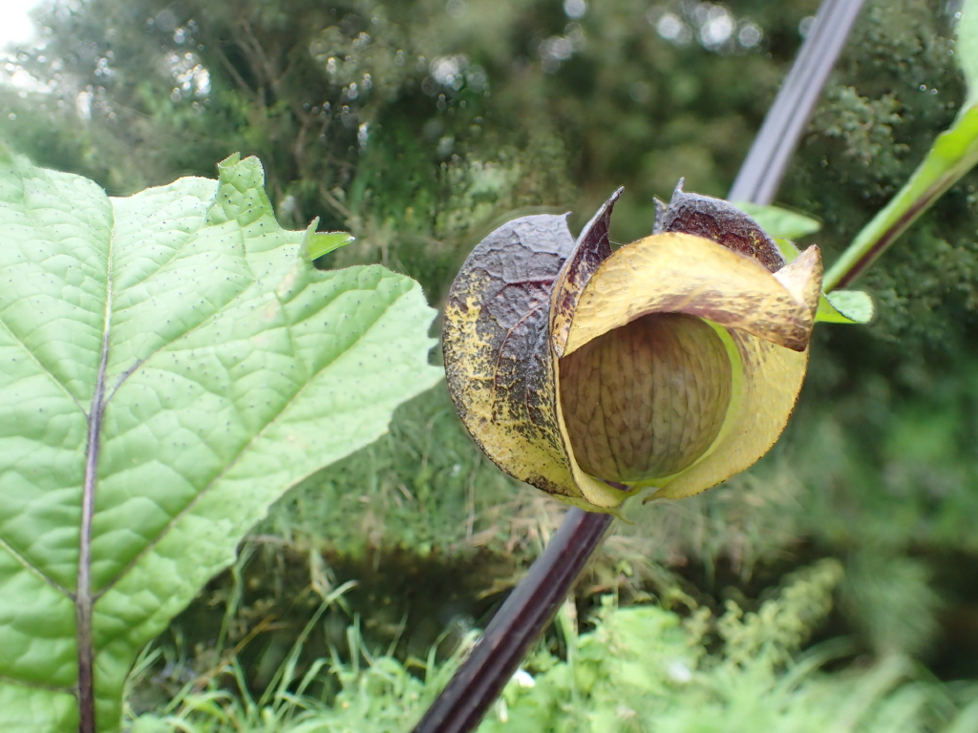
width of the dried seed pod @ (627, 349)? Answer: 3.0 centimeters.
